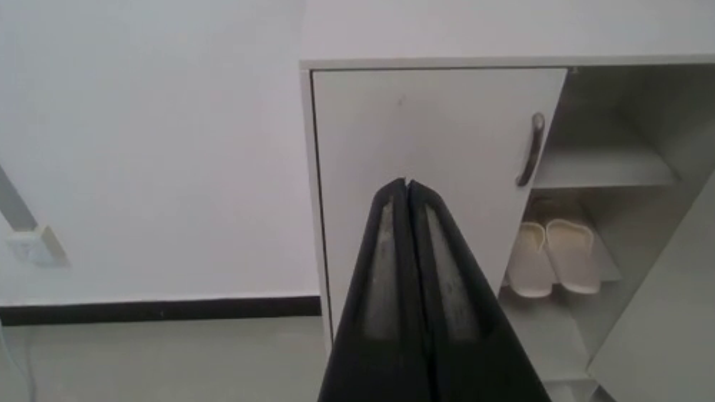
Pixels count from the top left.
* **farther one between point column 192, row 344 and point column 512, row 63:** Point column 192, row 344.
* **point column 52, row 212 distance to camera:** 872 millimetres.
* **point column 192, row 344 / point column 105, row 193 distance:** 399 millimetres.
